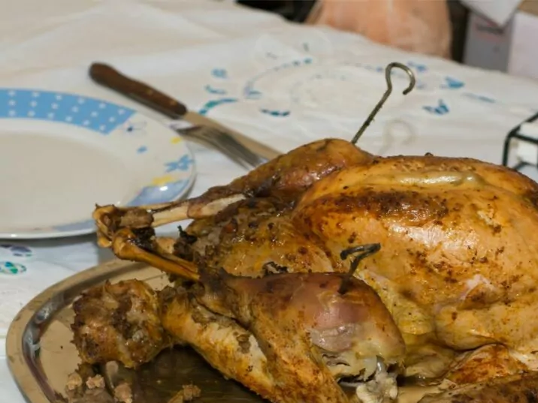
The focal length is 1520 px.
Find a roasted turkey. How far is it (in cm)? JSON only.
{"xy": [370, 289], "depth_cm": 96.2}
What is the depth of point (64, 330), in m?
1.05
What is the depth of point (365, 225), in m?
0.97
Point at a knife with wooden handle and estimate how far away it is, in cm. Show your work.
Location: (168, 105)
Opposite edges: (90, 68), (276, 156)
Size in the image = √((276 - 90)² + (156 - 68)²) = 206 px
True size ≈ 19.7 cm
Distance = focal length × true size / size in the image = 1520 × 19.7 / 206 = 145.4 cm
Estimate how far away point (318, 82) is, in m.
1.56
